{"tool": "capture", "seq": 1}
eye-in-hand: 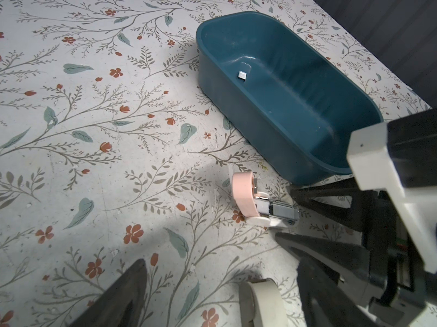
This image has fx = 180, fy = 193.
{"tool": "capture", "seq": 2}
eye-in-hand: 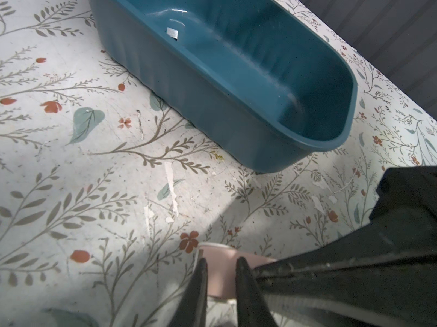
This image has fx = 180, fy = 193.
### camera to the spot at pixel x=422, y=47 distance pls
40.1 centimetres.

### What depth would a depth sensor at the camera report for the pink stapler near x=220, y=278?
9.6 centimetres.

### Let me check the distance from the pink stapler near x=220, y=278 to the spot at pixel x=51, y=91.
17.6 centimetres.

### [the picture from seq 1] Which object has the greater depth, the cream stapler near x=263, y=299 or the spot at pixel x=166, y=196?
The spot at pixel x=166, y=196.

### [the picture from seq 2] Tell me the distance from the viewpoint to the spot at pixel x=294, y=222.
16.3 centimetres.

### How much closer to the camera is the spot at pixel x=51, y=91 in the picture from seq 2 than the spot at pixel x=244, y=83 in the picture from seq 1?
15.1 centimetres.

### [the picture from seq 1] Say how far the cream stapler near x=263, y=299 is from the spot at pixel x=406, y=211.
11.2 centimetres.

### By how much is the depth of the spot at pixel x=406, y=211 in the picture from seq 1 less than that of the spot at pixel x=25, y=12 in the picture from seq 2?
6.3 centimetres.

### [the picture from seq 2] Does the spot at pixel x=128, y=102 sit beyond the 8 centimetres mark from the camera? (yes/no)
Yes.

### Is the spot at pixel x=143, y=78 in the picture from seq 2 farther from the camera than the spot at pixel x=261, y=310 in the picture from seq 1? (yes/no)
Yes.

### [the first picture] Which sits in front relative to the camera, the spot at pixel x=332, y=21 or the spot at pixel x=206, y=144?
The spot at pixel x=206, y=144.

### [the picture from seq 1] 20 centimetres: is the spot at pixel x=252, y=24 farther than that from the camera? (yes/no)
Yes.

